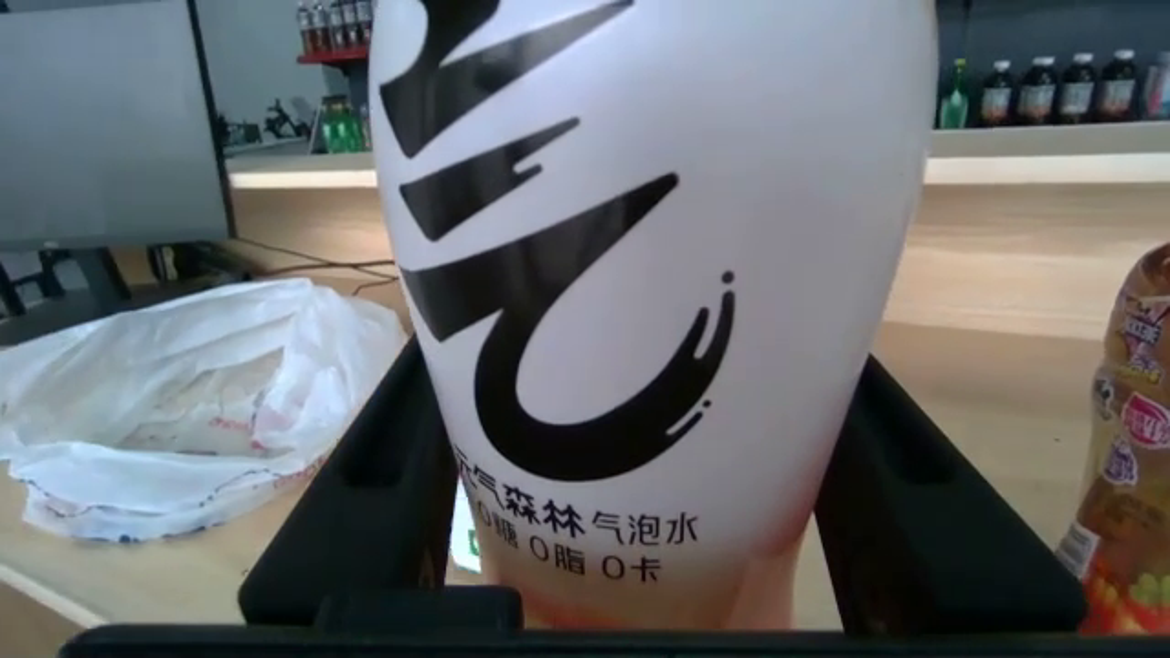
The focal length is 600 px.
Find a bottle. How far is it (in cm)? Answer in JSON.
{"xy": [638, 275], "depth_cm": 6.3}
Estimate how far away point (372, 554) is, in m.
0.069
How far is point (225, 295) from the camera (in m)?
0.589
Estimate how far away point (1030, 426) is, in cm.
42.0
